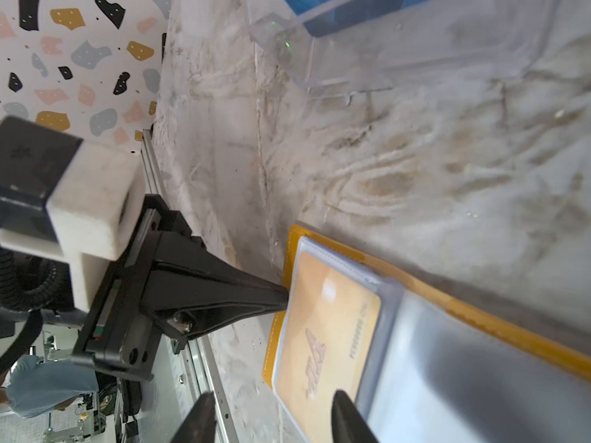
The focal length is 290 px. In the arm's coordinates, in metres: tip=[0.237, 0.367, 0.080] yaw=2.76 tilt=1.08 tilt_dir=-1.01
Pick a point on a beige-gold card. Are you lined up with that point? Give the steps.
Beige-gold card: at (332, 315)
Spot straight below the gripper: (366, 375)
Error right in the picture ≈ -0.018 m
Error up in the picture ≈ 0.021 m
Picture right, in the arm's axes = (cos(yaw), sin(yaw)) = (cos(2.76), sin(2.76)) = (-0.928, 0.372)
Picture up, in the arm's axes = (-sin(yaw), cos(yaw)) = (-0.372, -0.928)
Move = error right · picture right + error up · picture up = -0.018 · (-0.928, 0.372) + 0.021 · (-0.372, -0.928) = (0.009, -0.026) m
Goal = tip + move = (0.237, 0.367) + (0.009, -0.026) = (0.246, 0.341) m
Length of the move = √(0.009² + (-0.026)²) = 0.028 m
Lined up (within 0.02 m)? 0.028 ≥ 0.02, so no
